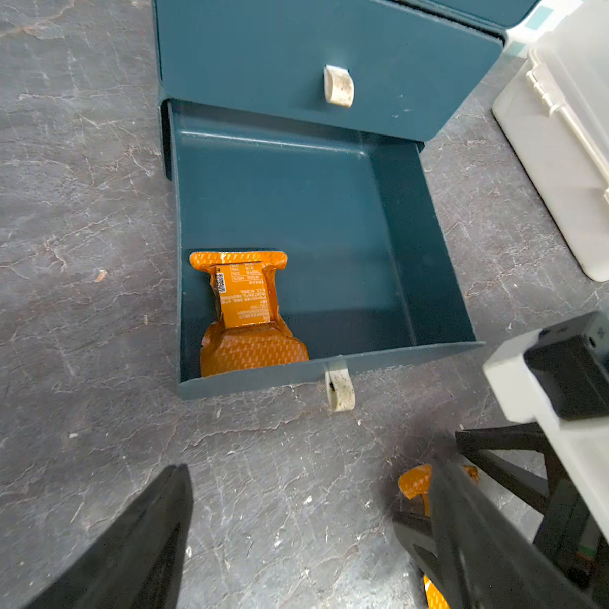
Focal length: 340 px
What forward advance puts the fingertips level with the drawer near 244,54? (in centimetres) About 14.3 cm along the axis.
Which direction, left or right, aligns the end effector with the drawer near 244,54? Pretty sure it's left.
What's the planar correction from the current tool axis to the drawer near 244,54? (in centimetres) Move the gripper 3.0 cm left and 11.3 cm up.
